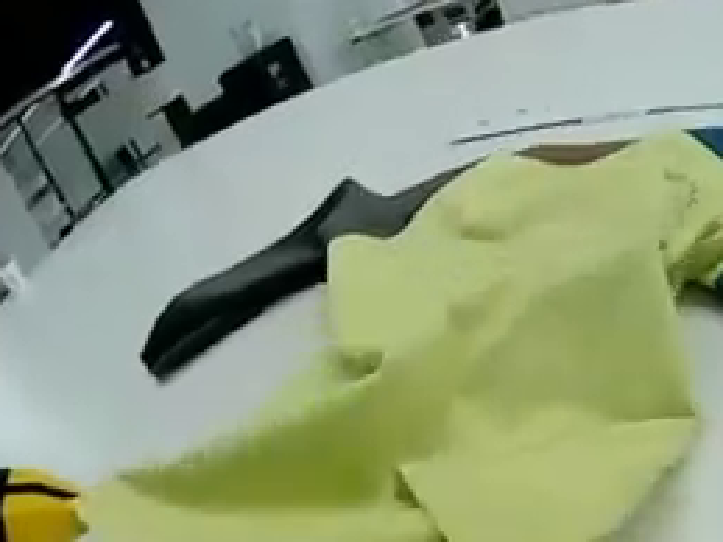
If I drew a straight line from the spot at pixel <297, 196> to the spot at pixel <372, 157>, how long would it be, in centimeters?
8.5 cm
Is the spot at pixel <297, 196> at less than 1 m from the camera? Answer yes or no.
yes
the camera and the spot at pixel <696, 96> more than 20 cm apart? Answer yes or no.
yes
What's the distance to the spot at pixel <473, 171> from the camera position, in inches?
15.1 in
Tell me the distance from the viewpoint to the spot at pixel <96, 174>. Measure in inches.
231.0 in
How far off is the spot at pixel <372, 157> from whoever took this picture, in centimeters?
60.1 cm
